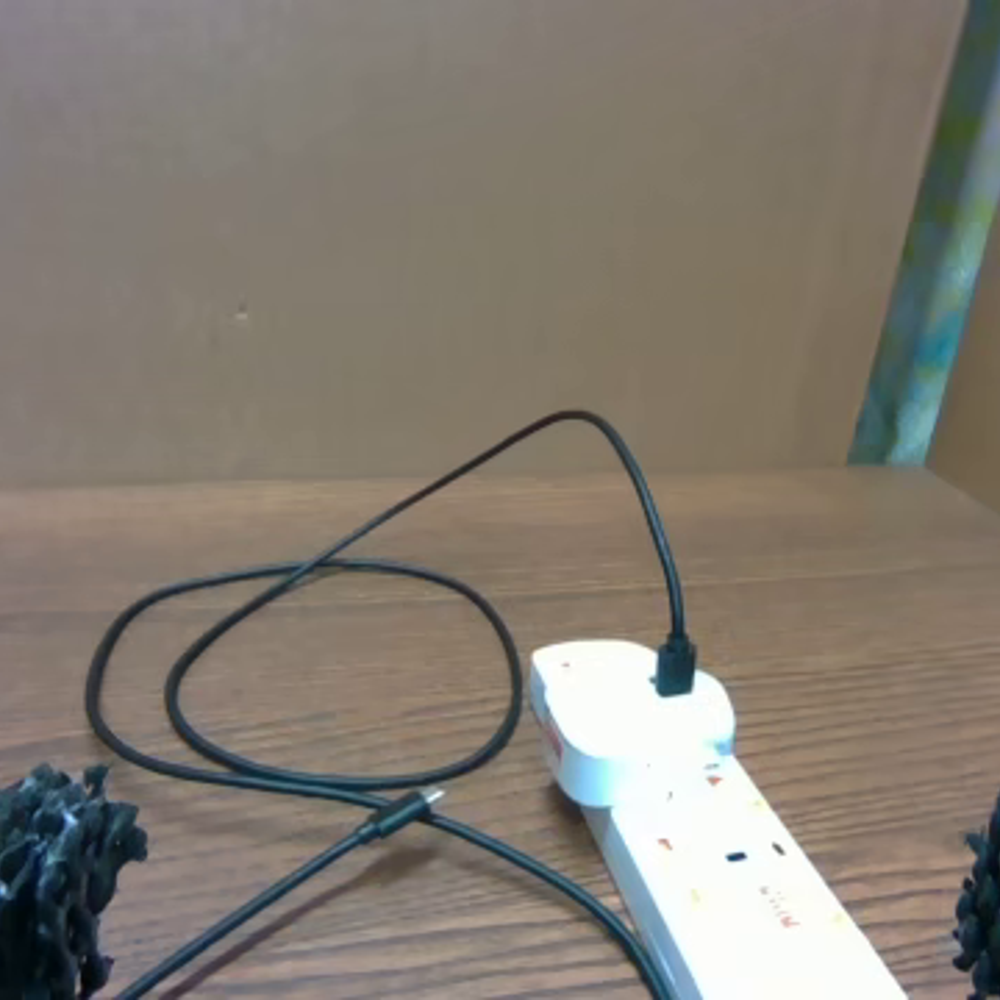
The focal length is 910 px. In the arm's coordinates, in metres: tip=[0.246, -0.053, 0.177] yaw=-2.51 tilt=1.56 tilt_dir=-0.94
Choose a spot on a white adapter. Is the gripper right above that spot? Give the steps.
White adapter: pixel (745, 926)
Spot straight below the gripper: below the image
Gap right in the image ≈ 0.075 m
Gap up in the image ≈ 0.126 m
Image right, in the arm's axes = (cos(yaw), sin(yaw)) = (cos(-2.51), sin(-2.51)) = (-0.807, -0.590)
Image up, in the arm's axes = (-sin(yaw), cos(yaw)) = (0.590, -0.807)
Move = gap right · image right + gap up · image up = 0.075 · (-0.807, -0.590) + 0.126 · (0.590, -0.807) = (0.014, -0.146) m
Goal = tip + move = (0.246, -0.053) + (0.014, -0.146) = (0.260, -0.199) m
Distance to move = √(0.014² + (-0.146)²) = 0.147 m
Lined up (within 0.02 m)? 0.147 ≥ 0.02, so no
